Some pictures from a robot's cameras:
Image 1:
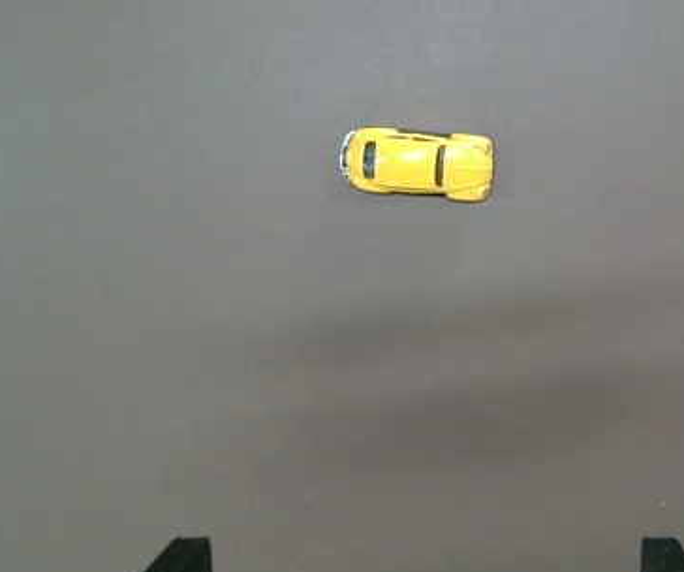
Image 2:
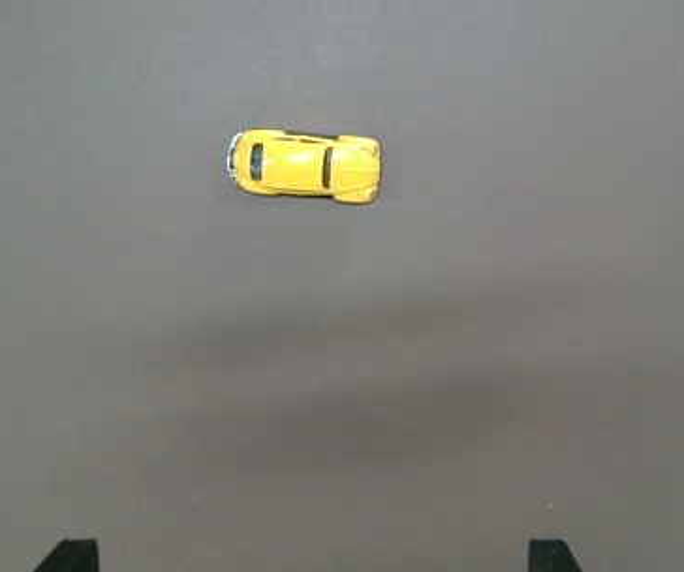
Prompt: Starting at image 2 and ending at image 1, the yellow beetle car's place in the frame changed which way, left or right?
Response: Right

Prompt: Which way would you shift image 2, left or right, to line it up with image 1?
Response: Right

